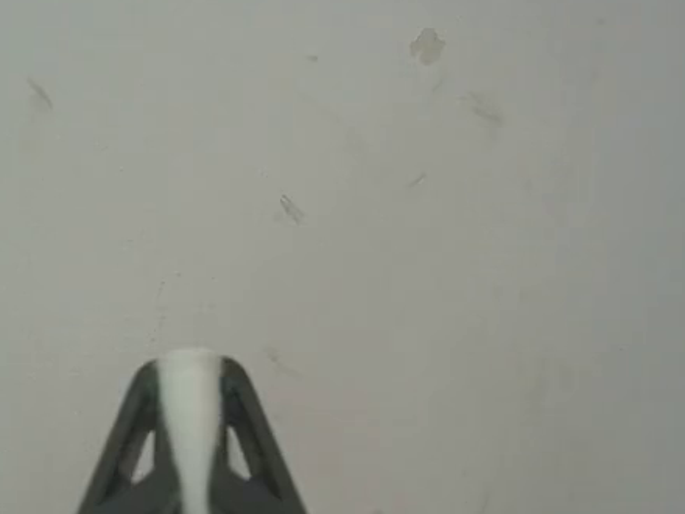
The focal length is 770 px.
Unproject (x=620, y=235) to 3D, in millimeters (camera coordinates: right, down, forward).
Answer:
(142, -11, 429)

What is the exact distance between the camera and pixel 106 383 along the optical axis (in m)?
0.330

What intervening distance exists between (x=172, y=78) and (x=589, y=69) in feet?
0.697

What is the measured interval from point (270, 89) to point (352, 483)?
0.196 meters

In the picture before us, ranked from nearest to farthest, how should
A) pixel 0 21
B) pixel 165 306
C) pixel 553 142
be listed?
pixel 0 21
pixel 165 306
pixel 553 142

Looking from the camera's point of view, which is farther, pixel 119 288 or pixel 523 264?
pixel 523 264

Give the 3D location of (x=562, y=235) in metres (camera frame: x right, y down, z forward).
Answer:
(0.110, -0.010, 0.415)

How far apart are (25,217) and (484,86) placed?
22.5 cm

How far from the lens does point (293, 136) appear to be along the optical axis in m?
0.352

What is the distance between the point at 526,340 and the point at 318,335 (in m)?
0.114

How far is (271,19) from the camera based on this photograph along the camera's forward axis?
340mm

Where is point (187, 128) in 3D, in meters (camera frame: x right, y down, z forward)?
(-0.069, -0.056, 0.332)

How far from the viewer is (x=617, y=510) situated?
1.487 ft

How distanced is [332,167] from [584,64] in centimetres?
14.3

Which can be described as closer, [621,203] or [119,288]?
[119,288]

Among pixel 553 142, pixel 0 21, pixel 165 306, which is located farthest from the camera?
pixel 553 142

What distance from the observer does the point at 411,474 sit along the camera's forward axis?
15.69 inches

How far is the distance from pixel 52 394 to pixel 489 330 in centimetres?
21.6

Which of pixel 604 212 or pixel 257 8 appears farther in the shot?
pixel 604 212

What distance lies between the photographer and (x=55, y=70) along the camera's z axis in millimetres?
307

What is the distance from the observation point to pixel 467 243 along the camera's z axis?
15.49 inches

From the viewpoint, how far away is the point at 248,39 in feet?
1.107

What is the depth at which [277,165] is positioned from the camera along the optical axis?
13.82 inches
